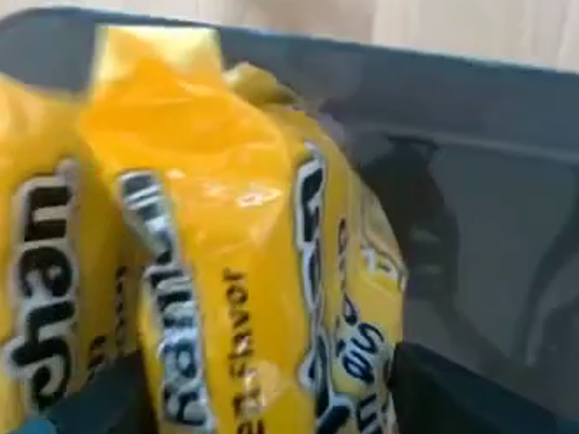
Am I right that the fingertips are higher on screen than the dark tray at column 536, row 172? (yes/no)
No.
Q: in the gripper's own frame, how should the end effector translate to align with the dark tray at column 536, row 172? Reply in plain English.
That's 3.4 inches right and 0.9 inches up.
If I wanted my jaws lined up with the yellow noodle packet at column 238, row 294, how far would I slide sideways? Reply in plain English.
Around 0.3 inches left.
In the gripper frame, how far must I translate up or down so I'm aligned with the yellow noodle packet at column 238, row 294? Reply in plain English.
1.0 inches up in the tool frame.
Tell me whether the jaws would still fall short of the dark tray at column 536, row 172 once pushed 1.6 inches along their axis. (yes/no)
yes
